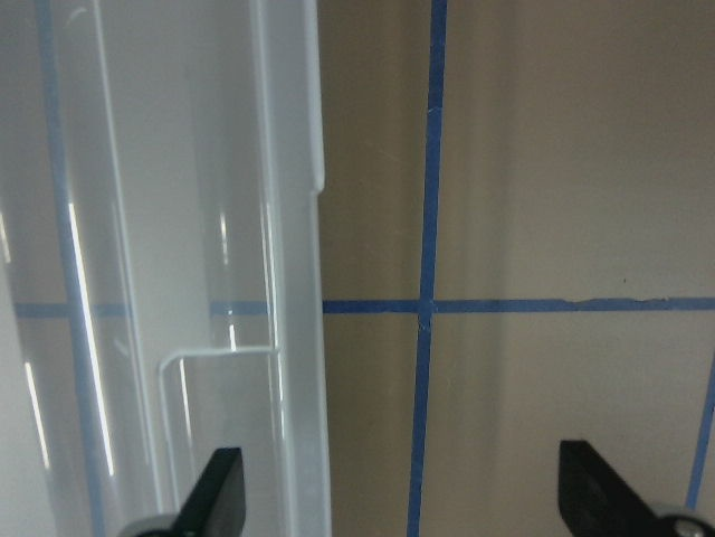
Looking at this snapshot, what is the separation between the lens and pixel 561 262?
14.78 inches

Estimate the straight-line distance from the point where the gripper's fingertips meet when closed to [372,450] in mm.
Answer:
247

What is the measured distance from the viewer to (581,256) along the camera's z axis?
1.233 ft

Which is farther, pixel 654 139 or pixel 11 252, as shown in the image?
pixel 654 139

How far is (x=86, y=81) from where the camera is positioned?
31.6 centimetres

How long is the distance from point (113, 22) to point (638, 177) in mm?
359

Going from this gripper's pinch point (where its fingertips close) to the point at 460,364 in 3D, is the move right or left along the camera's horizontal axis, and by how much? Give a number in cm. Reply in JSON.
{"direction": "right", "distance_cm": 6.3}

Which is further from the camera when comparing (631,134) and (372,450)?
(372,450)

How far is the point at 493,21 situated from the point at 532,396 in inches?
10.56

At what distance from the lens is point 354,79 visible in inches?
13.10

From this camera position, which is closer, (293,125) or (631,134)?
(293,125)

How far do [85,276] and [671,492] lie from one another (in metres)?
0.49

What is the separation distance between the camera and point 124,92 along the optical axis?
320 mm

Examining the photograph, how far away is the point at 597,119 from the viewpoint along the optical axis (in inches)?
13.95

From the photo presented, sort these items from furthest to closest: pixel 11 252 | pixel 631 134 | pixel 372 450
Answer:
pixel 372 450
pixel 631 134
pixel 11 252

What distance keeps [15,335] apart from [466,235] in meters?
0.31

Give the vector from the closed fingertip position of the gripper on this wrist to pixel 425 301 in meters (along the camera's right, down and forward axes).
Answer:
(0.035, -0.034, 0.211)

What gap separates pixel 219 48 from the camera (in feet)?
1.05

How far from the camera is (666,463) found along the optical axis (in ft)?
1.39

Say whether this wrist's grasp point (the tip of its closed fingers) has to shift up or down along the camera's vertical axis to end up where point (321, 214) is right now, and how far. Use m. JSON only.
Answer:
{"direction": "up", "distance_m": 0.094}

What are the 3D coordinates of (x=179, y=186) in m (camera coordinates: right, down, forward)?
(-0.117, -0.053, 0.336)

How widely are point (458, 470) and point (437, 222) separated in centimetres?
19.7

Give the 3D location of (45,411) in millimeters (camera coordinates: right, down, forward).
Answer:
(-218, 99, 359)

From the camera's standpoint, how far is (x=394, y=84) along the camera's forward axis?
1.102 feet

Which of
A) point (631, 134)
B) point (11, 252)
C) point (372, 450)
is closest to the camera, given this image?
point (11, 252)

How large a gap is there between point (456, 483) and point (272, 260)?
0.23 meters

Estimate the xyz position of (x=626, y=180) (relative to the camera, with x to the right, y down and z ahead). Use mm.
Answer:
(188, -62, 366)
